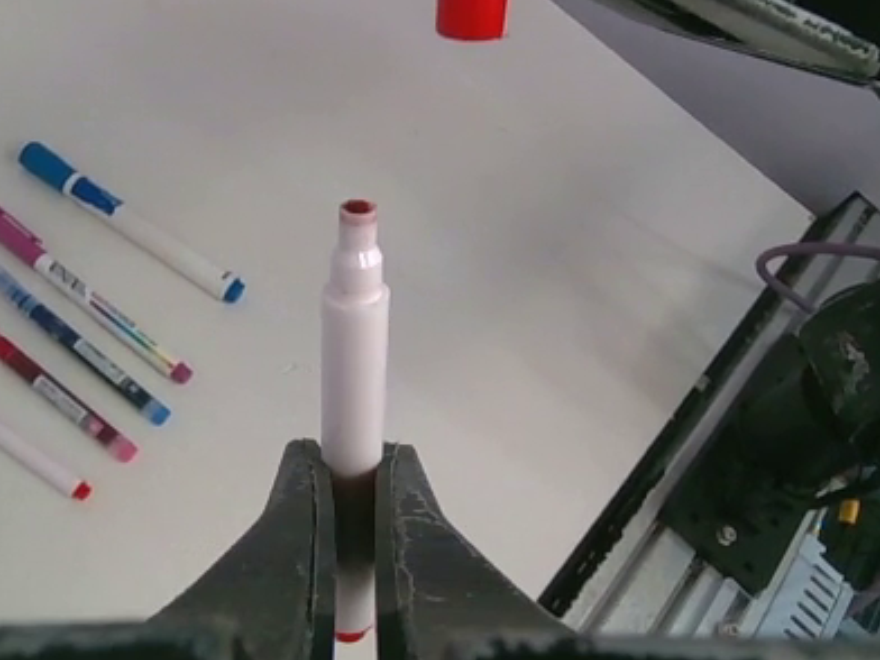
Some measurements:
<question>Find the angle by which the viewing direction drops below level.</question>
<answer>50 deg.</answer>
